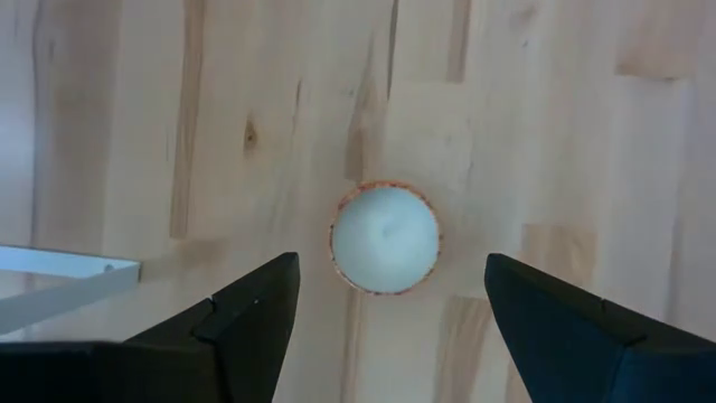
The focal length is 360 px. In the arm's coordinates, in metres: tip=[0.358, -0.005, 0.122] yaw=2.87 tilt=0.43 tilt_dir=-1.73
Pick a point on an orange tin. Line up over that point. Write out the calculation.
Orange tin: at (385, 240)
Where the gripper would land: (388, 248)
Gap right in the image ≈ -0.002 m
Gap up in the image ≈ 0.006 m
Image right, in the arm's axes = (cos(yaw), sin(yaw)) = (cos(2.87), sin(2.87)) = (-0.963, 0.268)
Image up, in the arm's axes = (-sin(yaw), cos(yaw)) = (-0.268, -0.963)
Move = gap right × image right + gap up × image up = -0.002 × (-0.963, 0.268) + 0.006 × (-0.268, -0.963) = (0.000, -0.006) m
Goal = tip + move = (0.358, -0.005) + (0.000, -0.006) = (0.358, -0.011) m
Length of the move = √(0.000² + (-0.006)²) = 0.006 m
Lined up to begin with (within 0.02 m)? 0.006 < 0.02, so yes
